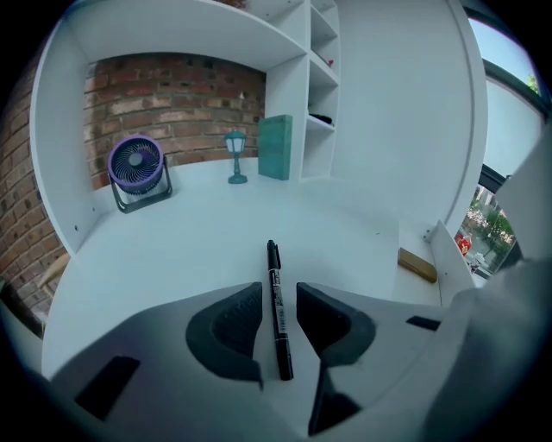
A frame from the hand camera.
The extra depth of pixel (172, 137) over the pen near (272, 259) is 8.4 in.
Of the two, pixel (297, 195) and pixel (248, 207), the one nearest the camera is pixel (248, 207).
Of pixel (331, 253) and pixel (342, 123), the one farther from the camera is pixel (342, 123).
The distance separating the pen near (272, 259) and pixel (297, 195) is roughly 10.2 in.
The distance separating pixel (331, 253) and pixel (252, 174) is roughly 20.7 in.
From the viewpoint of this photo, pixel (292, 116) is 16.2 in away.
